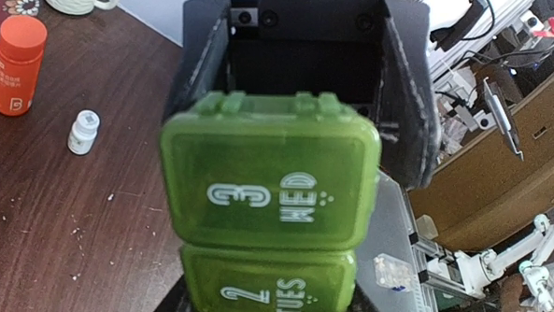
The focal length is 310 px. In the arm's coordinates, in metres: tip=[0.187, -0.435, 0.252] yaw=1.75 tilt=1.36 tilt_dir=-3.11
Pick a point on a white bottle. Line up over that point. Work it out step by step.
White bottle: at (83, 132)
Where the gripper would land: below the picture
Gap right in the picture: about -0.104 m
Gap up in the picture: about 0.189 m
Picture right, in the arm's axes = (cos(yaw), sin(yaw)) = (cos(1.75), sin(1.75)) = (-0.178, 0.984)
Picture up, in the arm's axes = (-sin(yaw), cos(yaw)) = (-0.984, -0.178)
Move = gap right * picture right + gap up * picture up = -0.104 * (-0.178, 0.984) + 0.189 * (-0.984, -0.178) = (-0.167, -0.136) m
Target = tip + move = (0.187, -0.435) + (-0.167, -0.136) = (0.020, -0.571) m
Distance to move = sqrt((-0.167)^2 + (-0.136)^2) = 0.215 m
Lined up before the move (within 0.02 m)? 0.215 >= 0.02, so no
